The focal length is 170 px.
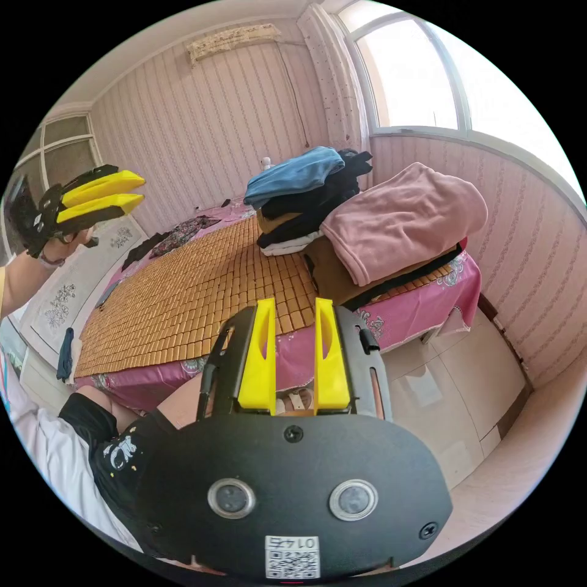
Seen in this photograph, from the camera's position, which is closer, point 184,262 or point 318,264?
point 318,264

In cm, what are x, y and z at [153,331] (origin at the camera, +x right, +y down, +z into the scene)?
(-46.6, 10.6, 46.4)

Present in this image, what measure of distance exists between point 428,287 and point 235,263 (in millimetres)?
606

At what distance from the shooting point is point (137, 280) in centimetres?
85.7

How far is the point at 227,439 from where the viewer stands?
0.134ft

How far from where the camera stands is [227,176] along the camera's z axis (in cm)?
163.8

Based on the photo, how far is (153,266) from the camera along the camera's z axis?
36.90 inches

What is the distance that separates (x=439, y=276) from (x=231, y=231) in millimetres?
952

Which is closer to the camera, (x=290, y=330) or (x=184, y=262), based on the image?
(x=290, y=330)

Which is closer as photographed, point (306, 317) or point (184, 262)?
point (306, 317)

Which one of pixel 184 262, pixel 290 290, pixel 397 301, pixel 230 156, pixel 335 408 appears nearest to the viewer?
pixel 335 408

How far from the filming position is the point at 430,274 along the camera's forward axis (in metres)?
0.340

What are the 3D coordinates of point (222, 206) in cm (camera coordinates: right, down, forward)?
(-71.4, -94.3, 153.7)

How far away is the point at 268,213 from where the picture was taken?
0.437 metres

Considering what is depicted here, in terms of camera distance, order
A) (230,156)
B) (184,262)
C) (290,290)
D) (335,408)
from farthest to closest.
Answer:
(230,156), (184,262), (290,290), (335,408)

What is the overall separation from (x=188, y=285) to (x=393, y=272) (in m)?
0.661

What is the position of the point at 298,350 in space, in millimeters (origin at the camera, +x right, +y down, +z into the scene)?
(13, 108, 355)

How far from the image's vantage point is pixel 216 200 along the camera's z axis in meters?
1.807

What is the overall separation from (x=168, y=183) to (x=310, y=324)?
7.846 feet

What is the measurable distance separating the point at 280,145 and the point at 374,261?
211.8cm

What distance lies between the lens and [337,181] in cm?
37.7

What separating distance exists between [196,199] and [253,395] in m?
2.395

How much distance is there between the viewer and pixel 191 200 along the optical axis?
1.718 m
